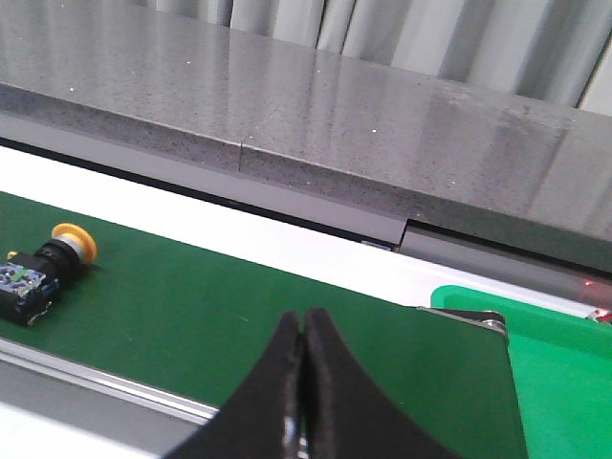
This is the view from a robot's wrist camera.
For the spot at pixel 270,369 and the spot at pixel 257,17, which is farther from the camera?
the spot at pixel 257,17
Who's farther from the camera here, the spot at pixel 512,42 or the spot at pixel 204,252?
the spot at pixel 512,42
depth of the green tray near 564,373
about 0.445 metres
How much is the distance from the spot at pixel 257,17 to the green tray near 564,373?
about 0.829 metres
Looking at this photo, what's the depth of the spot at pixel 422,216?
about 0.538 metres
Estimate how far from the lens the spot at pixel 278,382 is.
about 0.080 metres
How far from the camera would you say the spot at pixel 348,360 is?
about 0.088 metres
